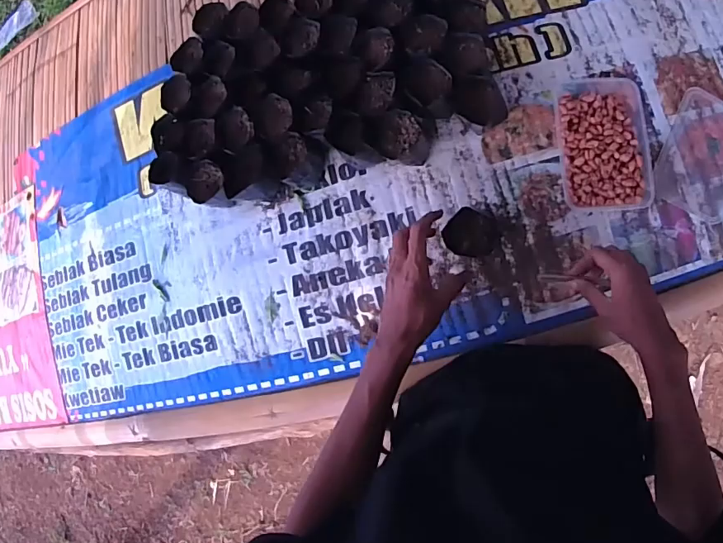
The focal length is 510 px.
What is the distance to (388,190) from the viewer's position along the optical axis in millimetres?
674

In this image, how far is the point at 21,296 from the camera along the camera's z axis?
0.883 m

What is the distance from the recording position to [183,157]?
26.92 inches

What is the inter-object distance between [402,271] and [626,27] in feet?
1.547

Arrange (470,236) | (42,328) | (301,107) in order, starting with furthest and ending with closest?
1. (42,328)
2. (301,107)
3. (470,236)

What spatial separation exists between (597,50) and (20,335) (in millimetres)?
1176

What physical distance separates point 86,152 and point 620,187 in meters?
0.898

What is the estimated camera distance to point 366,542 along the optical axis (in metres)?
0.310

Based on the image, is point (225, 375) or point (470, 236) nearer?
point (470, 236)

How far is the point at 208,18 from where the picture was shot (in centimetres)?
69.4

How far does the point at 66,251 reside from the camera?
838mm

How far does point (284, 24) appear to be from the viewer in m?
0.649

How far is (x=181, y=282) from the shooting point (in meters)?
0.760

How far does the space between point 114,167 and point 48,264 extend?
0.795ft

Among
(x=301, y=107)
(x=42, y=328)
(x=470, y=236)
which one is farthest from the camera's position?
(x=42, y=328)

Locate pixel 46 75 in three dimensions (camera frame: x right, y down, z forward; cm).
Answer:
(-71.8, -39.8, 90.2)

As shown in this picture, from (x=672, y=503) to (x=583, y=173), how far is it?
15.78 inches

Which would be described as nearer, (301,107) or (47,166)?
(301,107)

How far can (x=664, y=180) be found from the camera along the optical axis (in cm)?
57.3

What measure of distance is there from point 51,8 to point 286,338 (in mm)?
2654

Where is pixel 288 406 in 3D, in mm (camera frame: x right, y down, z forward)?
(-110, 196, 716)

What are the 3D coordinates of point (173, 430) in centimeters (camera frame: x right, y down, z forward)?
(-31.4, 26.3, 76.7)
